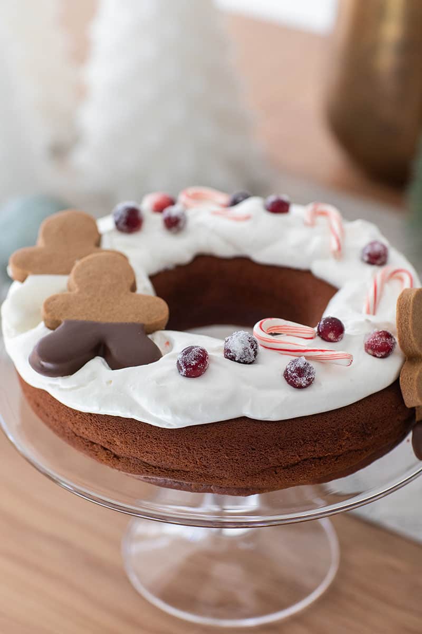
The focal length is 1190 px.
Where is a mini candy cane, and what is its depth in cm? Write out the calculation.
Position in the image: (295, 347)
Edge pixels: (253, 327), (351, 362)
Size in the image = √((351 - 253)² + (362 - 327)²) = 104 px
True size ≈ 5.5 cm
Depth = focal length × true size / size in the image = 1190 × 5.5 / 104 = 62.9 cm
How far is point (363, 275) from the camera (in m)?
0.700
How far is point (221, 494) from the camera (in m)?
0.639
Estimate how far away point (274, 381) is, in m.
0.615
